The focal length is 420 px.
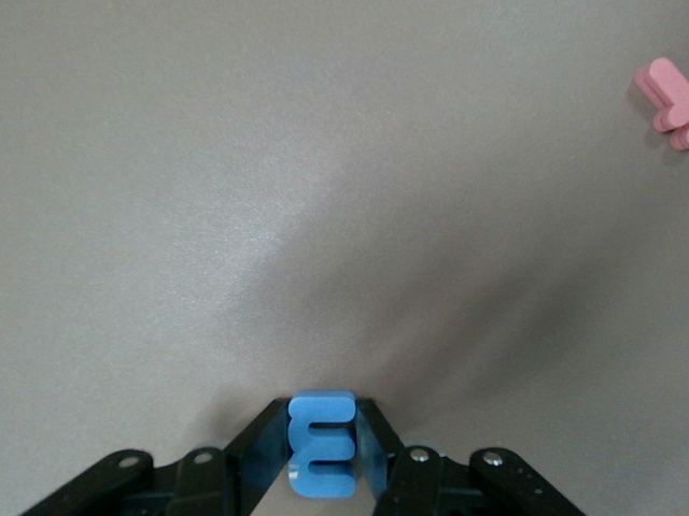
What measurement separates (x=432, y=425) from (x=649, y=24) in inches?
6.69

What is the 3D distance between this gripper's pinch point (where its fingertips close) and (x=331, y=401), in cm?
2.3

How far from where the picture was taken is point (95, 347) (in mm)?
156

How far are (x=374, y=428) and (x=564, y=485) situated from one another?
0.08 meters

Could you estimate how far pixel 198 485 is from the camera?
96mm

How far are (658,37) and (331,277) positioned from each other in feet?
0.49

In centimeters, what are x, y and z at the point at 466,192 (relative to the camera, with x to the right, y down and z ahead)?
(4.4, -2.6, 15.5)

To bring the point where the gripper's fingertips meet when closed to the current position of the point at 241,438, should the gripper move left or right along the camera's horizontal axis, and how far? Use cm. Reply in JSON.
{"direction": "left", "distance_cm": 2.2}

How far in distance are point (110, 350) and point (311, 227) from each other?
0.292ft

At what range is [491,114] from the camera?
154 mm

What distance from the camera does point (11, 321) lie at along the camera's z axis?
6.14 inches

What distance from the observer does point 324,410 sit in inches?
5.77

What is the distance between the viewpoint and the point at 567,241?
0.509ft

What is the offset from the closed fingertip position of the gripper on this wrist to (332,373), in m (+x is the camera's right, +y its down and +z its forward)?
(0.004, -0.021, -0.008)

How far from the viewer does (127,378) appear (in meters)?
0.16

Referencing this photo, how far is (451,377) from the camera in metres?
0.16

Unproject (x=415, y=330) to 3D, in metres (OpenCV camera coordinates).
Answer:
(0.025, 0.025, 0.156)

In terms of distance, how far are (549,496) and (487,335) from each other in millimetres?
67

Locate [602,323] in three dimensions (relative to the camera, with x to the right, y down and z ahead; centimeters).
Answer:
(9.6, 2.3, 15.5)

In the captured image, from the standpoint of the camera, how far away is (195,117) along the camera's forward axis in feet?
0.51

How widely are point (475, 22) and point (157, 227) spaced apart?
0.463ft

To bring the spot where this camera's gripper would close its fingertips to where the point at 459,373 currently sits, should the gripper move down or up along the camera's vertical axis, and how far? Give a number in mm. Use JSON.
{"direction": "up", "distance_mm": 21}
